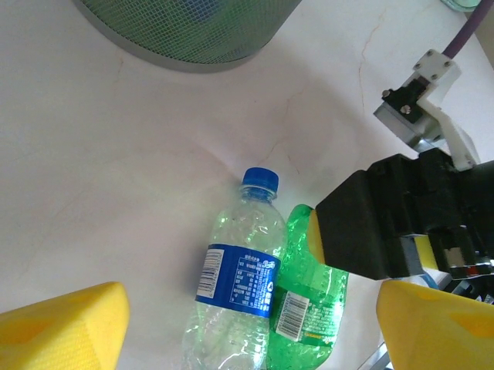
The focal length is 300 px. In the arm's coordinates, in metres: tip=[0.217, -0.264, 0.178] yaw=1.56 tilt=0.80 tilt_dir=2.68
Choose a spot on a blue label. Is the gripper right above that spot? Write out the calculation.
Blue label: pixel (239, 274)
Where the gripper would land: (168, 277)
Gap right in the picture ≈ 0.039 m
Gap up in the picture ≈ 0.003 m
Picture right, in the arm's axes = (cos(yaw), sin(yaw)) = (cos(1.56), sin(1.56)) = (0.011, 1.000)
Picture up, in the arm's axes = (-sin(yaw), cos(yaw)) = (-1.000, 0.011)
Move = gap right * picture right + gap up * picture up = 0.039 * (0.011, 1.000) + 0.003 * (-1.000, 0.011) = (-0.003, 0.039) m
New position = tip + move = (0.217, -0.264) + (-0.003, 0.039) = (0.214, -0.225) m
Distance to move = sqrt((-0.003)^2 + 0.039^2) = 0.039 m
Lined up (within 0.02 m)? 0.039 >= 0.02, so no
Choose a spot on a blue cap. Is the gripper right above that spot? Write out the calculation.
Blue cap: pixel (263, 177)
Where the gripper would land: (168, 277)
Gap right in the picture ≈ 0.066 m
Gap up in the picture ≈ 0.078 m
Picture right, in the arm's axes = (cos(yaw), sin(yaw)) = (cos(1.56), sin(1.56)) = (0.011, 1.000)
Picture up, in the arm's axes = (-sin(yaw), cos(yaw)) = (-1.000, 0.011)
Move = gap right * picture right + gap up * picture up = 0.066 * (0.011, 1.000) + 0.078 * (-1.000, 0.011) = (-0.077, 0.067) m
New position = tip + move = (0.217, -0.264) + (-0.077, 0.067) = (0.140, -0.197) m
Distance to move = sqrt((-0.077)^2 + 0.067^2) = 0.102 m
Lined up (within 0.02 m)? 0.102 >= 0.02, so no
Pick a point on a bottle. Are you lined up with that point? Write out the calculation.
Bottle: pixel (225, 337)
Where the gripper would land: (168, 277)
Gap right in the picture ≈ 0.032 m
Gap up in the picture ≈ -0.037 m
Picture right, in the arm's axes = (cos(yaw), sin(yaw)) = (cos(1.56), sin(1.56)) = (0.011, 1.000)
Picture up, in the arm's axes = (-sin(yaw), cos(yaw)) = (-1.000, 0.011)
Move = gap right * picture right + gap up * picture up = 0.032 * (0.011, 1.000) + (-0.037) * (-1.000, 0.011) = (0.037, 0.032) m
New position = tip + move = (0.217, -0.264) + (0.037, 0.032) = (0.254, -0.232) m
Distance to move = sqrt(0.037^2 + 0.032^2) = 0.049 m
Lined up (within 0.02 m)? 0.049 >= 0.02, so no
